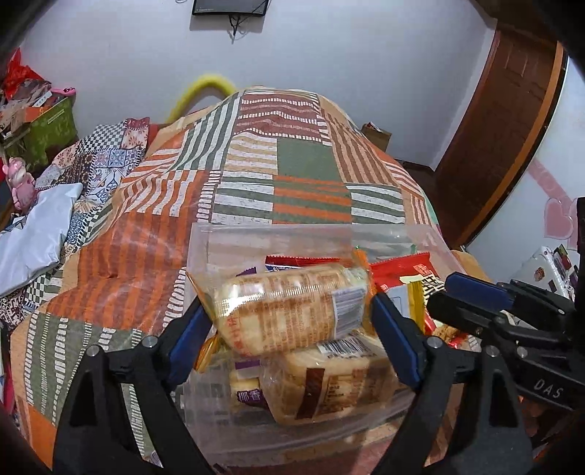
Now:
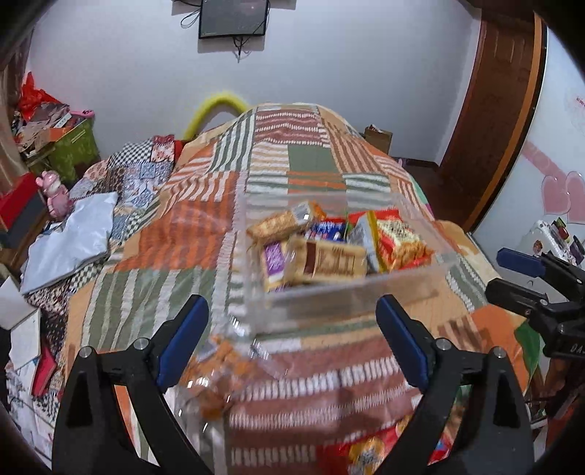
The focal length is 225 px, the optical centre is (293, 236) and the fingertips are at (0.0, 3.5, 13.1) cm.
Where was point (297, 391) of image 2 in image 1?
out of view
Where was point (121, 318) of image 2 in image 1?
[56, 381]
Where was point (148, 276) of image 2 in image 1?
[79, 330]
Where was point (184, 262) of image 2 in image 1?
[121, 317]
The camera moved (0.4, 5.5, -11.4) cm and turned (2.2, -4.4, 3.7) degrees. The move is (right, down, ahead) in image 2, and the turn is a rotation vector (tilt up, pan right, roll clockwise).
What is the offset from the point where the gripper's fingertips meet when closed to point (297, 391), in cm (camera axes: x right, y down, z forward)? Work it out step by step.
Same point in image 1: out of view, so can't triangulate
Depth ≈ 17.2 cm
Right of the camera ≈ 0.3 cm
Down from the camera ≈ 14.3 cm
From the fingertips = (right, down, depth) − fingertips = (0.3, 14.3, 17.2) − (0.0, 3.5, 13.1) = (0.3, 10.8, 4.1) cm
Is that point where the fingertips would close? no
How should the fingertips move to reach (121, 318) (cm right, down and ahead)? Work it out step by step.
Same point in image 1: (56, 381)
Lens distortion: too large to triangulate
Depth ≈ 20.4 cm
Right of the camera ≈ -21.4 cm
Down from the camera ≈ 10.2 cm
From the fingertips = (right, down, depth) − fingertips = (-21.4, 10.2, 20.4) − (0.0, 3.5, 13.1) = (-21.4, 6.7, 7.3) cm
Is that point where the fingertips would close? no
